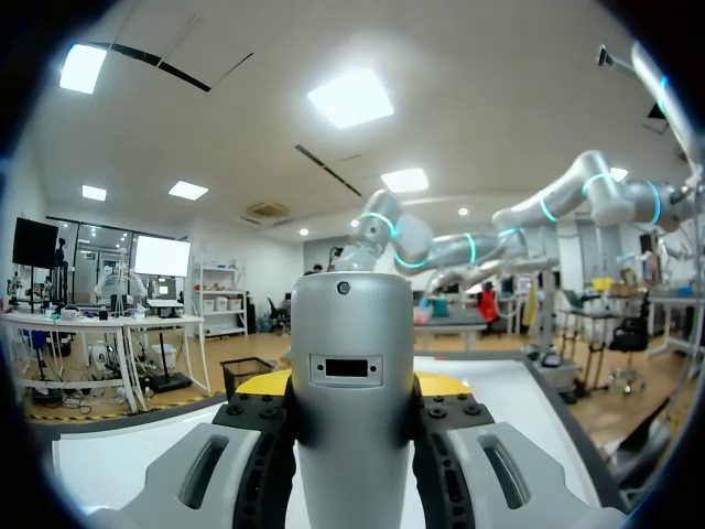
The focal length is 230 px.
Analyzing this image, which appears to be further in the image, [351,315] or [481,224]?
[481,224]

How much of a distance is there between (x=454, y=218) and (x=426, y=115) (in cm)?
319.9

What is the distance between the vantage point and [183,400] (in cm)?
140.6

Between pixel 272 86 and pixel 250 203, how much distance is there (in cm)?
275.6

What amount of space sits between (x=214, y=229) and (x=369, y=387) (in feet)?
18.08

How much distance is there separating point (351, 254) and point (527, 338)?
4327 millimetres

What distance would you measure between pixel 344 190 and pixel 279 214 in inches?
64.64

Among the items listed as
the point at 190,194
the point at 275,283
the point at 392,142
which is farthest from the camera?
the point at 275,283

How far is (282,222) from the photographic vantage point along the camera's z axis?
16.215 feet

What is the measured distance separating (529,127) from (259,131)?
9.588ft

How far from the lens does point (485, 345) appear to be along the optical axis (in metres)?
3.33

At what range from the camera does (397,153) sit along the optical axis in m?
2.57

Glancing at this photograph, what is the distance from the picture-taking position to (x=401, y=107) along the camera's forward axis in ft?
5.79

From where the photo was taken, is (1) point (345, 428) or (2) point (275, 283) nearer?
(1) point (345, 428)

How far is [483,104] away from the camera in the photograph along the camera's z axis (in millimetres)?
1527

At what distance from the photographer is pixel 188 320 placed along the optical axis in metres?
1.60

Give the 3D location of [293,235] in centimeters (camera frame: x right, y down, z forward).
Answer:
(-164.1, -95.3, 576.0)

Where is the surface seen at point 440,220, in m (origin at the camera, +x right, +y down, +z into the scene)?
(1.809, -1.138, 4.836)

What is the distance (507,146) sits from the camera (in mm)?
2080

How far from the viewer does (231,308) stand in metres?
4.49

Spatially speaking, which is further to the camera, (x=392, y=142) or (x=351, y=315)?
(x=392, y=142)

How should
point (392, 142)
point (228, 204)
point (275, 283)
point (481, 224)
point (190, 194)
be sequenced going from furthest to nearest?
point (275, 283), point (481, 224), point (228, 204), point (190, 194), point (392, 142)

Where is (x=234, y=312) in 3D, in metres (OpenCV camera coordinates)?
(-2.638, 0.850, 4.437)
